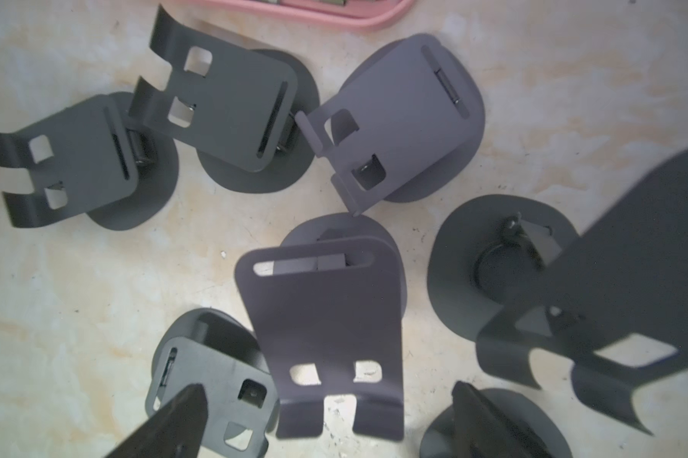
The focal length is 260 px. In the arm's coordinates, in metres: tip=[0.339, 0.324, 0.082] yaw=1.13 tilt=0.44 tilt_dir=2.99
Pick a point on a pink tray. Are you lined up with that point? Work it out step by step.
Pink tray: pixel (361, 16)
Spot straight below the gripper: (335, 371)
Gap right in the image ≈ 0.007 m
Gap up in the image ≈ 0.170 m
Image right, in the arm's axes = (cos(yaw), sin(yaw)) = (cos(1.13), sin(1.13)) = (0.427, 0.904)
Image up, in the arm's axes = (-sin(yaw), cos(yaw)) = (-0.904, 0.427)
Move = gap right · image right + gap up · image up = 0.007 · (0.427, 0.904) + 0.170 · (-0.904, 0.427) = (-0.151, 0.079) m
New position = tip + move = (0.339, 0.324) + (-0.151, 0.079) = (0.188, 0.403) m
Distance to move = √((-0.151)² + 0.079²) = 0.170 m
Lined up (within 0.02 m)? 0.170 ≥ 0.02, so no
